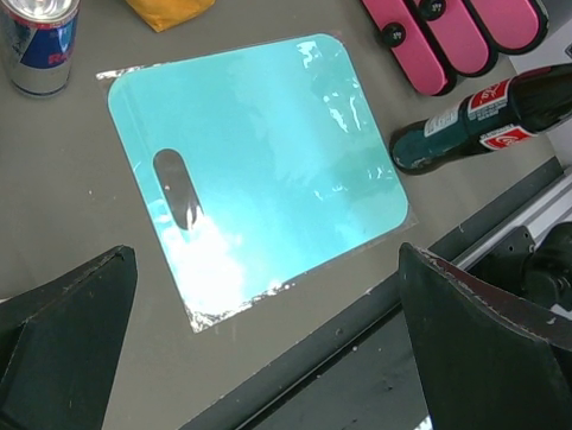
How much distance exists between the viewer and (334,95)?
55.7cm

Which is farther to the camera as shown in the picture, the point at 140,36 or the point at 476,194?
the point at 476,194

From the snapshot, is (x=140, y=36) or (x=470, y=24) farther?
(x=470, y=24)

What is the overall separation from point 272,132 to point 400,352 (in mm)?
287

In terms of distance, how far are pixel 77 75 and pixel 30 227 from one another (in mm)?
148

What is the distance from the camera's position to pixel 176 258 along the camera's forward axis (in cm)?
43.9

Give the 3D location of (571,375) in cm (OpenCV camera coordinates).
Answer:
(3.9, 2.2, 6.6)

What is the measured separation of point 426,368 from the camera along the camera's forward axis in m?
0.126

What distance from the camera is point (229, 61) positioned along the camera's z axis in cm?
49.9

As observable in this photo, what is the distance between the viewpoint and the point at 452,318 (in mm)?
107

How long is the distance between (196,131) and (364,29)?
282 mm

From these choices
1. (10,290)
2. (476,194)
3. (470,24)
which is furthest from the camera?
(476,194)

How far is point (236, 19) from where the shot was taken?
511 mm

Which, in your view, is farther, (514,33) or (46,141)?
(514,33)

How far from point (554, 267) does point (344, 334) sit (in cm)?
23.3

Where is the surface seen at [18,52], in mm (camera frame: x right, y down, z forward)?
(-199, -120, 328)

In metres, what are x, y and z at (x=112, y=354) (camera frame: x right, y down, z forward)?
(-0.048, 0.039, 0.127)

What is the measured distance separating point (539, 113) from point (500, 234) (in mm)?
249

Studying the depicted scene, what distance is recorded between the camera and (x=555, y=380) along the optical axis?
0.070m

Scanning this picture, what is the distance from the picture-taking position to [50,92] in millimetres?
396

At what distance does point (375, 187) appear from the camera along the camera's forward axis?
0.564m

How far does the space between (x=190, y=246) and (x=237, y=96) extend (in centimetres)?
17.1

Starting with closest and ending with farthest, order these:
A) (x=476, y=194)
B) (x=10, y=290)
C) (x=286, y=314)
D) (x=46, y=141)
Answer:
(x=10, y=290)
(x=46, y=141)
(x=286, y=314)
(x=476, y=194)
